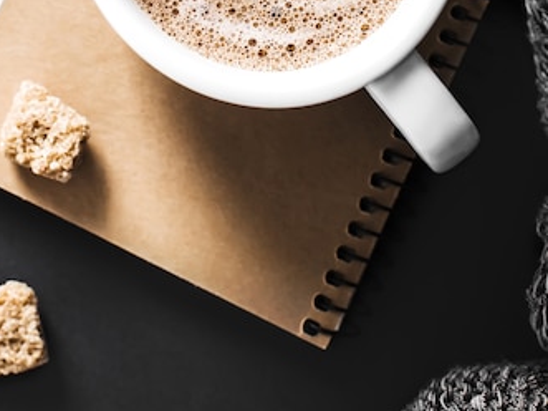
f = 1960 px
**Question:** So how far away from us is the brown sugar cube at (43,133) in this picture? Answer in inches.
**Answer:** roughly 18.1 inches

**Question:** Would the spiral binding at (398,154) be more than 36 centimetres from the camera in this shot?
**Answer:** yes

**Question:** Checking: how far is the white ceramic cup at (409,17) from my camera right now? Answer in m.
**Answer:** roughly 0.422 metres

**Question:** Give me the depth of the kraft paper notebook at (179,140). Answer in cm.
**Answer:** roughly 46.8 centimetres

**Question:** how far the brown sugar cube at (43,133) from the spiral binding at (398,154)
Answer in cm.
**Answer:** roughly 8.4 centimetres

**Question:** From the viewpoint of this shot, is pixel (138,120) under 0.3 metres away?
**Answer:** no

